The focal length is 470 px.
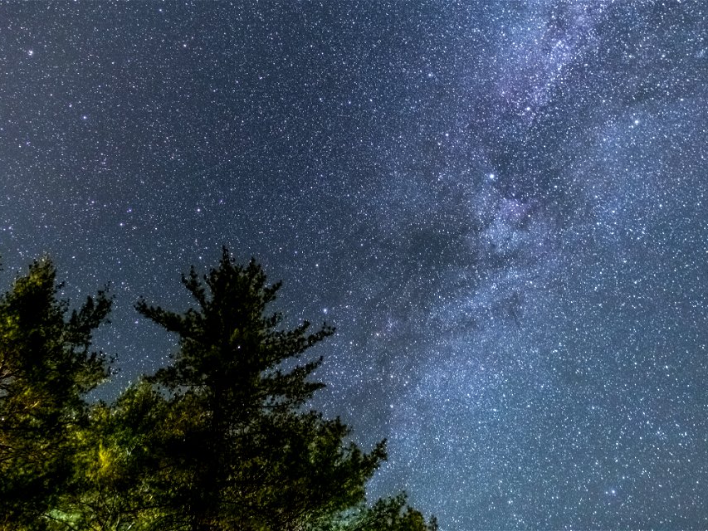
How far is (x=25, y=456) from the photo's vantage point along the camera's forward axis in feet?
31.2

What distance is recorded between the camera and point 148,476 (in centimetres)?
1011

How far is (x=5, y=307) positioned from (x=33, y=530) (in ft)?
14.9

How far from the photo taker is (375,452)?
449 inches

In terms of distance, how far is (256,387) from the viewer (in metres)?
11.2

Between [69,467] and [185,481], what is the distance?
7.35 feet

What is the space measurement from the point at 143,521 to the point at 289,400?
3.88 metres

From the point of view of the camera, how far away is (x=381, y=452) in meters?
11.4

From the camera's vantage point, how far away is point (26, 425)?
968 cm

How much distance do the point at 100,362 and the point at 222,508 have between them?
15.0 ft

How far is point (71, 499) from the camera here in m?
9.59

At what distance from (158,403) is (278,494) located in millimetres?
3546

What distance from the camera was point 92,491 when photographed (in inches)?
386

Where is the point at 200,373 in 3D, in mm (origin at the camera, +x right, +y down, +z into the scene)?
(-3602, 2545, 11018)

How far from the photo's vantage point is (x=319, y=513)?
11299 mm

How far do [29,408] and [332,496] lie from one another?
22.4ft

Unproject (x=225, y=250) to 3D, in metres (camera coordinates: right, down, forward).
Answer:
(-3.38, -0.40, 12.32)

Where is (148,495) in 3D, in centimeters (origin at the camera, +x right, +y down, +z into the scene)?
(-435, 487, 995)
